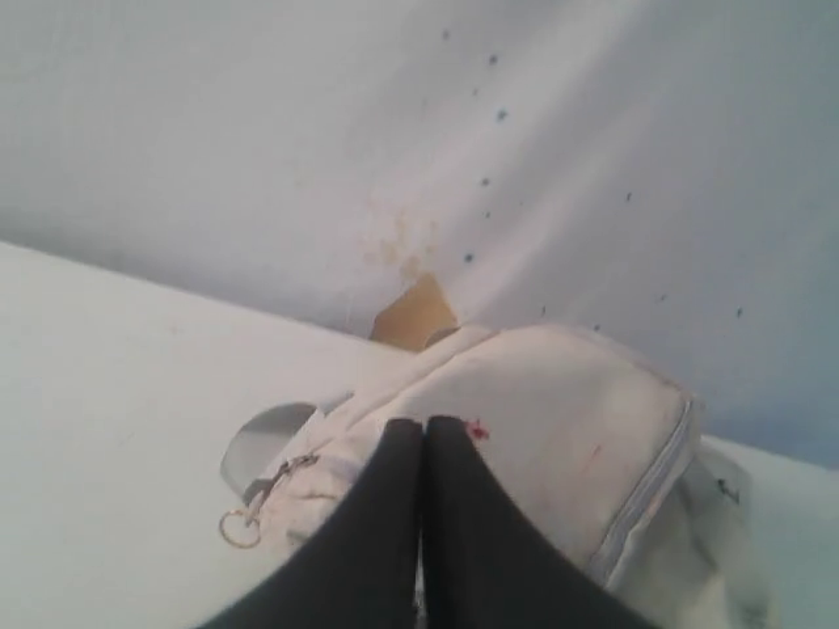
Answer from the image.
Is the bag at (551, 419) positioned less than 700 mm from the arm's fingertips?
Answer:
yep
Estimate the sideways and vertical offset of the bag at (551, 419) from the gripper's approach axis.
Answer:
right by 106 mm, down by 213 mm
